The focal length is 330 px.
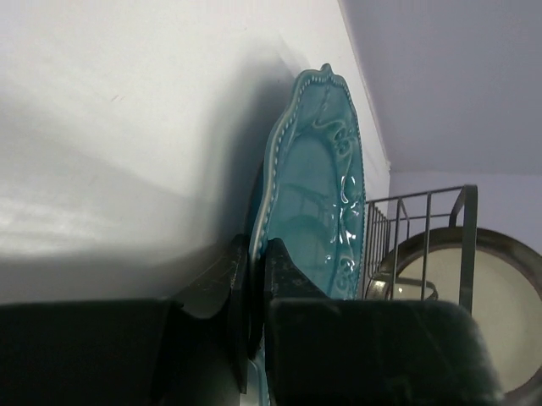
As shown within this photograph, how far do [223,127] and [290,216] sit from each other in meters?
0.072

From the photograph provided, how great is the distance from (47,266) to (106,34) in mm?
55

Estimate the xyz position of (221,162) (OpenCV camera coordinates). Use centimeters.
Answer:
(-1.9, -1.7, 12.4)

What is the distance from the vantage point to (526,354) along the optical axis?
358 millimetres

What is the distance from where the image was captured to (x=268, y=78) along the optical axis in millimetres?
155

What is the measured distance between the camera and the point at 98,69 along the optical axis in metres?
0.077

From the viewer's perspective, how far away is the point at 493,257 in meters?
0.375

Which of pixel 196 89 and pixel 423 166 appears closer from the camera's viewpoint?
pixel 196 89

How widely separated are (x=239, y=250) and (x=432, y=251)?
0.339 metres

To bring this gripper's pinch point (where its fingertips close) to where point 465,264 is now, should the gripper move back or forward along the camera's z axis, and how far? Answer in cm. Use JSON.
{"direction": "forward", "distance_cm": 12.0}

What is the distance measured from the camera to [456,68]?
384mm

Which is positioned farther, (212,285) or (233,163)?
(233,163)

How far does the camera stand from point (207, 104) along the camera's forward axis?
115 millimetres

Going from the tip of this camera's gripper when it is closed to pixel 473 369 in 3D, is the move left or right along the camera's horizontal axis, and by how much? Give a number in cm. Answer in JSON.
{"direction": "right", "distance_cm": 2.4}

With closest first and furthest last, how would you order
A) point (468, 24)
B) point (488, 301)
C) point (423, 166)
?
point (468, 24) → point (488, 301) → point (423, 166)

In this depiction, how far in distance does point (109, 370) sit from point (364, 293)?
391 millimetres

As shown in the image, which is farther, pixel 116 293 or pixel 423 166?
pixel 423 166

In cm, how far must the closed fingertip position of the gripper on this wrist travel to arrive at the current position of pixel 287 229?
3.4

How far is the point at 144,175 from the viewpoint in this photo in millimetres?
91

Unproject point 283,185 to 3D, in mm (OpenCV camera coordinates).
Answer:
(5, -11, 171)

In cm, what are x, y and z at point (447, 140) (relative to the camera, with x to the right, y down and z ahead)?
(29.9, -11.5, 56.5)

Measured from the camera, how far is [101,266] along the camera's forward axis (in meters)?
0.080

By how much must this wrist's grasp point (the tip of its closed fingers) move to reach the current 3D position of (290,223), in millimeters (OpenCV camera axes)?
(15, -7, 33)

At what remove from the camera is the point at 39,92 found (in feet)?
0.214

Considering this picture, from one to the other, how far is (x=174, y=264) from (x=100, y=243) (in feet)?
0.091

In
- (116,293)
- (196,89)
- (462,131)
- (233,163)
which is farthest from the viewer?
(462,131)

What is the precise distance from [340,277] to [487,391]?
0.220 metres
